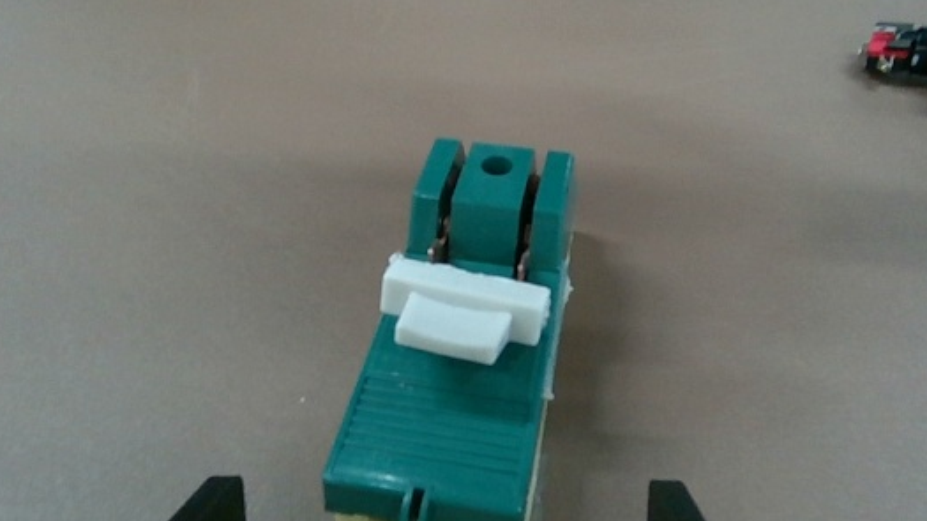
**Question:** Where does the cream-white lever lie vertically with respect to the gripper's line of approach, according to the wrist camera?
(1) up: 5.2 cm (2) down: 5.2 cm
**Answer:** (1)

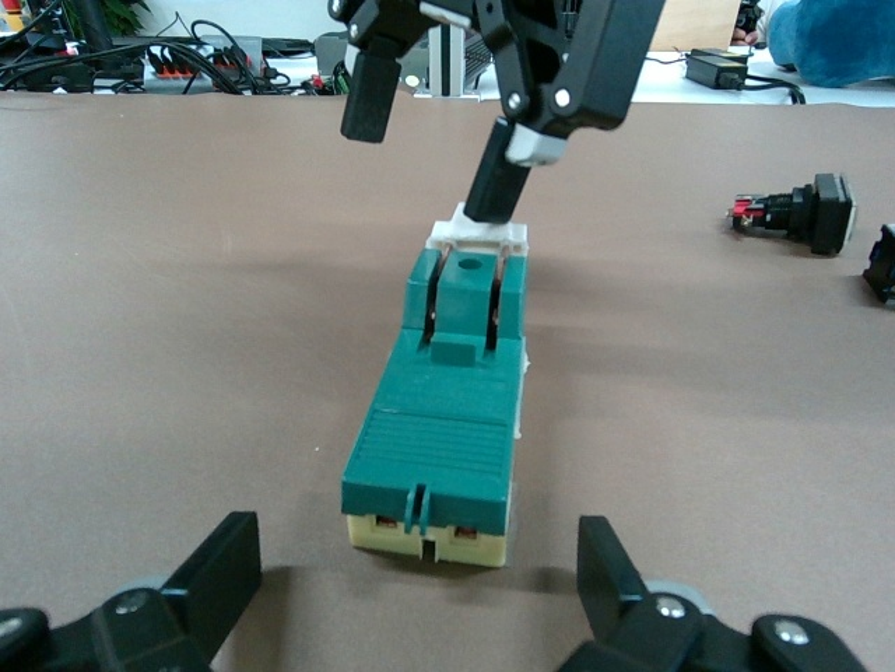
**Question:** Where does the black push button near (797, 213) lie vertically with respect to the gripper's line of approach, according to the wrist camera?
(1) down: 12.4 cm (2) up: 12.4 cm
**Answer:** (2)

